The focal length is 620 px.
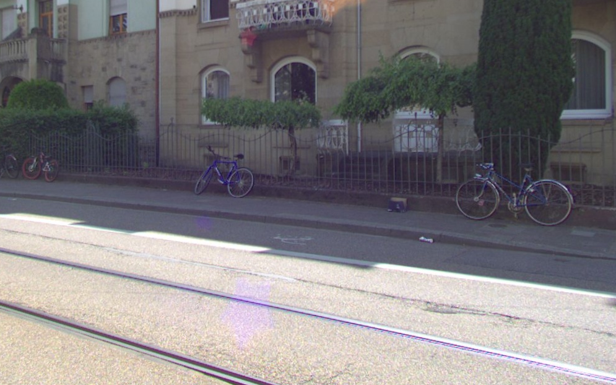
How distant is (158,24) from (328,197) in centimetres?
1311

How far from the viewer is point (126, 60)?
2353 centimetres

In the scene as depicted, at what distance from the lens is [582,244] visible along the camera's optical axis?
365 inches

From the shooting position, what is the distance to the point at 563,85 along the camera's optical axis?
10.9m

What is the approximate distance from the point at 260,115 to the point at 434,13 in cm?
603

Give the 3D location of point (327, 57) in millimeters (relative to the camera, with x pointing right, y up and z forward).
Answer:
(578, 3954, 18612)

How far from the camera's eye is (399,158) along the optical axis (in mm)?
15077

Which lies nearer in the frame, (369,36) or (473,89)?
(473,89)

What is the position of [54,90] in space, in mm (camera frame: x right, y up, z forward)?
(-8674, 3353, 20048)

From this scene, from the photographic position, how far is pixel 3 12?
90.3ft

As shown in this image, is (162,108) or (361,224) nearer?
(361,224)

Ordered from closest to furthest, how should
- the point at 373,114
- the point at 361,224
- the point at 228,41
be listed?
1. the point at 361,224
2. the point at 373,114
3. the point at 228,41

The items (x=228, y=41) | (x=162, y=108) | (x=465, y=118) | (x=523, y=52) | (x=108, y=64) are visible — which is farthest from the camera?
(x=108, y=64)

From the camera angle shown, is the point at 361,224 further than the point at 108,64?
No

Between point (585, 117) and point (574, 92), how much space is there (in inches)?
194

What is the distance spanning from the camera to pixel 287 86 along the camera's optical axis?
20.6 meters

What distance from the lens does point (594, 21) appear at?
1514 centimetres

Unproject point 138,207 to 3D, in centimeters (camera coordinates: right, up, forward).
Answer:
(-341, -30, 1219)

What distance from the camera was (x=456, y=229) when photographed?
9.98 m

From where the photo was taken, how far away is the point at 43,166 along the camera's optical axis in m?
16.9

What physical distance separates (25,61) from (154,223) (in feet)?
56.7

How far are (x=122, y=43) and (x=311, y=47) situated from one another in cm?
928

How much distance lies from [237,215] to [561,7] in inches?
256
